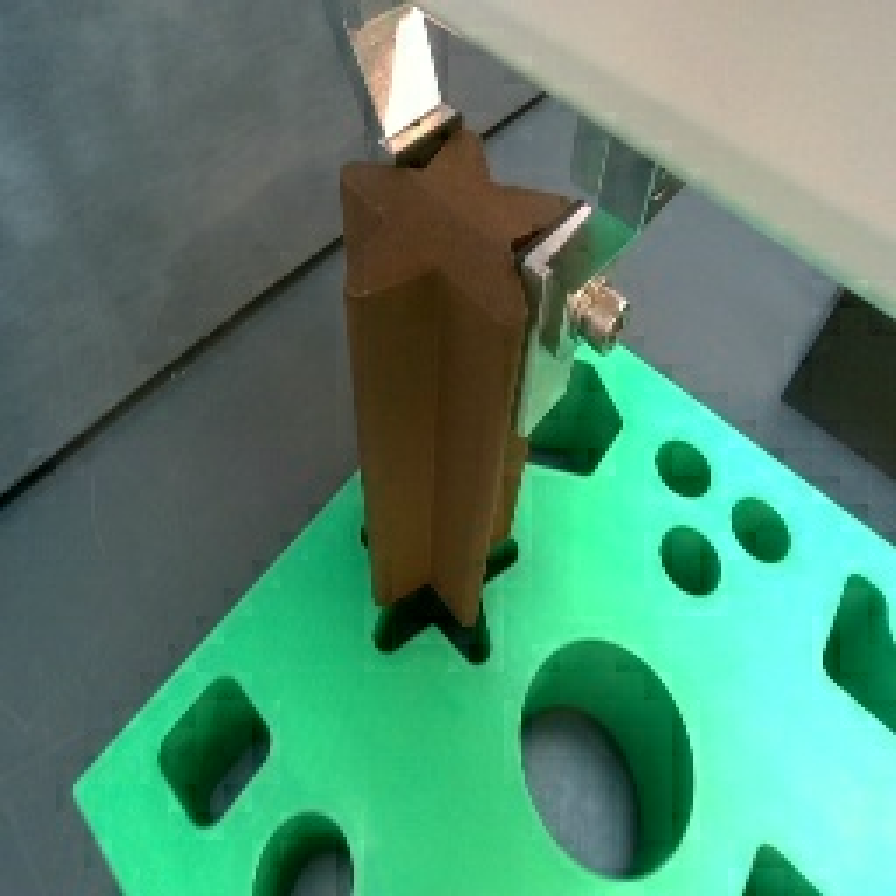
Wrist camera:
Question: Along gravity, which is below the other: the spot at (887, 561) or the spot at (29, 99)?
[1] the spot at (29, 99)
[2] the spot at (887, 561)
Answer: 2

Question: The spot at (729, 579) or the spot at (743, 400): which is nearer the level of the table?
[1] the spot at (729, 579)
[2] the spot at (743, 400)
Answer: 2

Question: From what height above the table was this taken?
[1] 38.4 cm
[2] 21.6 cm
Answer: 2

